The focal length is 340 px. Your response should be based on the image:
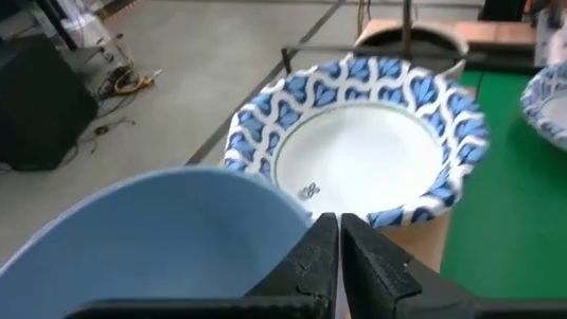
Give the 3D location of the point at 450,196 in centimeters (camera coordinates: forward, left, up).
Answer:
(18.3, -9.3, -2.1)

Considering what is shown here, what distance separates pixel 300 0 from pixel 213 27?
2.590 feet

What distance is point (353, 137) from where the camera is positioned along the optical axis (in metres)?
0.294

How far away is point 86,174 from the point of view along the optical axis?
1.906 m

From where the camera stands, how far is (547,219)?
35.0cm

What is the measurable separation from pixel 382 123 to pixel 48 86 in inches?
87.14

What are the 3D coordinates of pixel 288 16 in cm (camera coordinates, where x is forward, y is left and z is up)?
(283.9, -4.9, 117.2)

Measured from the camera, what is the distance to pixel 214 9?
327.0 centimetres

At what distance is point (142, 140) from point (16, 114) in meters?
0.586

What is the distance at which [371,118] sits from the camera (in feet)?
0.967

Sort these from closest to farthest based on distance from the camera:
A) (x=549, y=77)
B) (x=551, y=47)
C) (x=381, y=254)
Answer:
(x=381, y=254) → (x=549, y=77) → (x=551, y=47)

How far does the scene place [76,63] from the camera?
2.744 metres

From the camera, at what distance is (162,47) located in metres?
2.903

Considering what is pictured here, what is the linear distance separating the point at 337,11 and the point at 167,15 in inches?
66.38

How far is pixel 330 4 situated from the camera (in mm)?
2840

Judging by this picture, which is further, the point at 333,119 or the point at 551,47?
the point at 551,47

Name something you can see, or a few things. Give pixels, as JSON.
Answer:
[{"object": "blue bowl", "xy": [146, 250]}]

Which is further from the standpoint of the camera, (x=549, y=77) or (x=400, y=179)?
(x=549, y=77)
